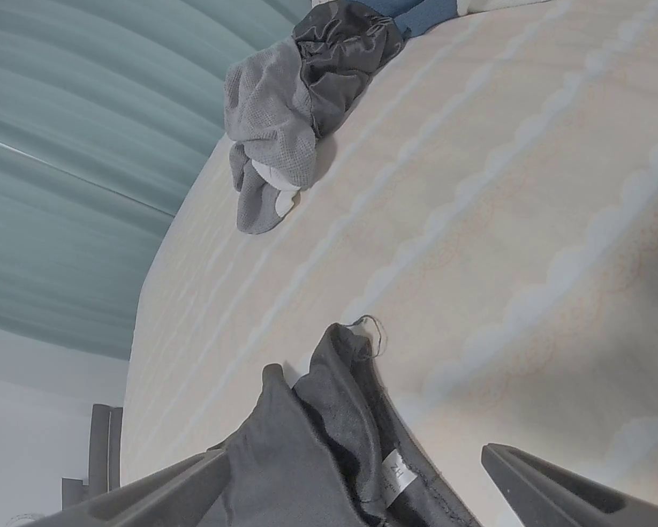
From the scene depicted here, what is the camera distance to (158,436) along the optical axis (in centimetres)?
43.5

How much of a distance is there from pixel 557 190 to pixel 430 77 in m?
0.181

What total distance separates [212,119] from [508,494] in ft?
5.311

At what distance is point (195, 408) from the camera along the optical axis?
0.333 metres

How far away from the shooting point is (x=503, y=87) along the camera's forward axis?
17.0cm

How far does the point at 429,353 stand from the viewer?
13.8 cm

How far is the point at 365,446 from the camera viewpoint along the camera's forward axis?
12.7 centimetres

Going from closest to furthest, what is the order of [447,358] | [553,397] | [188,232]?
[553,397]
[447,358]
[188,232]

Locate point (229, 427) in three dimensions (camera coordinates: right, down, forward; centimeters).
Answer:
(-11.0, 17.0, 25.4)

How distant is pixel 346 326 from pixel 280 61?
1.064 feet

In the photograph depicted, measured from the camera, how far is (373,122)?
0.888 feet

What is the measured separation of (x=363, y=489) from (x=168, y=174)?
1682 mm

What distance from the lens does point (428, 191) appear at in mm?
184

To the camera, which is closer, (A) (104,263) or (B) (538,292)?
(B) (538,292)

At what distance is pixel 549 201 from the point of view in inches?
4.75

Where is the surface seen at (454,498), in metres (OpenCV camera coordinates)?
(0.059, 0.109, 0.093)

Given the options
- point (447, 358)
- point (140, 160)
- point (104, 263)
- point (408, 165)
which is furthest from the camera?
point (104, 263)

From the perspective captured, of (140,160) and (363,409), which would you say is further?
(140,160)

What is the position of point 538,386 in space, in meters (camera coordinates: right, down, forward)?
(0.092, 0.050, 0.093)

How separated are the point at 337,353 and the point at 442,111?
0.204 meters

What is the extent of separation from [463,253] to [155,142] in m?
1.612

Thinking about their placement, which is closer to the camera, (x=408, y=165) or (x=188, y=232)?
(x=408, y=165)

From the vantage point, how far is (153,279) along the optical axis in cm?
110.2
